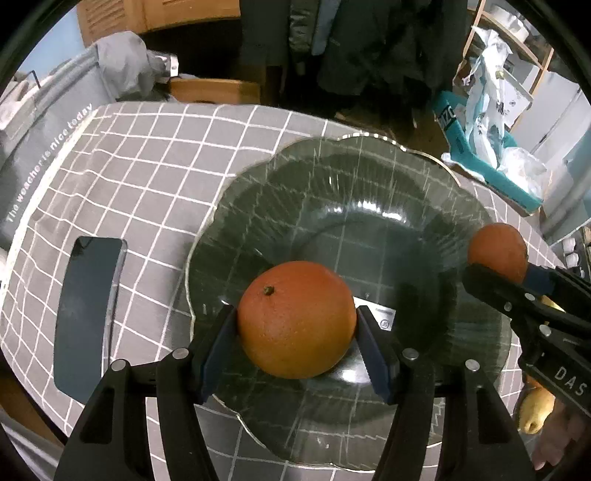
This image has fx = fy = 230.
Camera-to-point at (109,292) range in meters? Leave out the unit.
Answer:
0.142
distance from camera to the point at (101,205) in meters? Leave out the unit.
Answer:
0.176
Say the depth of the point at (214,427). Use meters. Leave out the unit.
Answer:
0.117
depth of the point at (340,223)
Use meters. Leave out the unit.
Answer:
0.195
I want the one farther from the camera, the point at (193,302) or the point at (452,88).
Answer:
point at (452,88)
